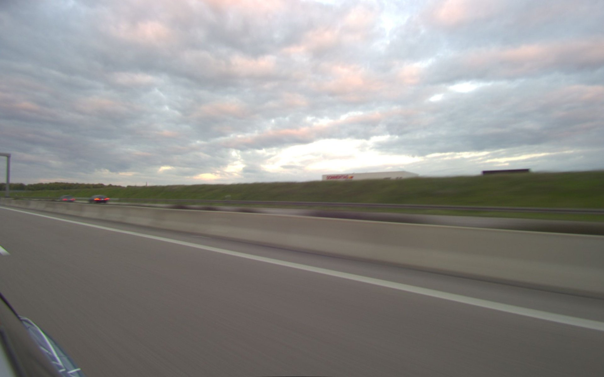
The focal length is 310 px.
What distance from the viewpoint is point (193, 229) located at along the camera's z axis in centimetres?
1102

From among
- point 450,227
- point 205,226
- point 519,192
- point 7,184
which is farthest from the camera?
point 7,184

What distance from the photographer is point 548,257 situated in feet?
15.4

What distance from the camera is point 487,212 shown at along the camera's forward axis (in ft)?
73.2

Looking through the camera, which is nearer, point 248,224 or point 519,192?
point 248,224

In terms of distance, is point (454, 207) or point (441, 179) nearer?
point (454, 207)

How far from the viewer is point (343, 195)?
117 ft

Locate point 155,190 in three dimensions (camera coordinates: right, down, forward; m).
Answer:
(-30.20, 0.71, 66.94)

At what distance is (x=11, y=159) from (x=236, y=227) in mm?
59410

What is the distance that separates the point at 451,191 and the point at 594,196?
9.47 meters

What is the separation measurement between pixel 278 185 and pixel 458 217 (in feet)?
92.7

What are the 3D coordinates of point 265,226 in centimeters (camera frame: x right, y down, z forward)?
(-88, 105, 880)

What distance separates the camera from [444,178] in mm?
31070

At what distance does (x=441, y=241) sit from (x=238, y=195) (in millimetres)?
43697

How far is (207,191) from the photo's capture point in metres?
54.8

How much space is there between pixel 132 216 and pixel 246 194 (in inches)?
1252

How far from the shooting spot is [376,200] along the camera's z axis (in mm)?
32174

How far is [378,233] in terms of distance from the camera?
6544mm

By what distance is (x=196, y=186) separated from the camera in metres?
60.0

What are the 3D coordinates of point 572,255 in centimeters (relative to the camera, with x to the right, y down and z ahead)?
(400, 96, 456)

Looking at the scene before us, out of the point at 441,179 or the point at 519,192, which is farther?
the point at 441,179

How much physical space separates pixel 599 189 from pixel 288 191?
3005cm

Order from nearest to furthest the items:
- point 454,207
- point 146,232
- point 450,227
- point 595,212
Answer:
point 450,227 → point 146,232 → point 595,212 → point 454,207
